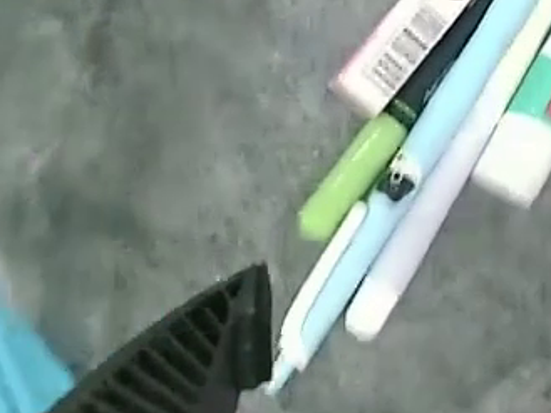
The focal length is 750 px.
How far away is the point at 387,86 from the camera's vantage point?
0.22 meters

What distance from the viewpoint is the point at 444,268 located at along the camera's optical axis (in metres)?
0.23

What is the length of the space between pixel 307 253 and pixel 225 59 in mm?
62

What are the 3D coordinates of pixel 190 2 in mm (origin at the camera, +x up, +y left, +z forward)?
(60, 25, 221)

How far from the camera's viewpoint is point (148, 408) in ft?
0.32

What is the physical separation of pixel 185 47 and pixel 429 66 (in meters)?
0.07

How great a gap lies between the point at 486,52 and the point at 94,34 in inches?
4.50

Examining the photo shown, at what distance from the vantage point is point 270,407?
0.731ft

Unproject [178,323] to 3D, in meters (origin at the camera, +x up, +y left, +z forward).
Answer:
(-0.018, 0.014, 0.116)

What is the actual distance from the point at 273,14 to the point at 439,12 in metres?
0.05

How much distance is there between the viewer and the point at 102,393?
10.1 cm

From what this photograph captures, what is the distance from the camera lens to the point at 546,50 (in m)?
0.22

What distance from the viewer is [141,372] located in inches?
4.17

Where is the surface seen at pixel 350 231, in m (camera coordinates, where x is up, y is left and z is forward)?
(-0.007, -0.022, 0.215)

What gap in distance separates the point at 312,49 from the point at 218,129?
0.04 meters

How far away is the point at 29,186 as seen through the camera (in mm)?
219

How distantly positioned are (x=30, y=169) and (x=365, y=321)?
105 millimetres

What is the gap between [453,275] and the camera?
0.739ft
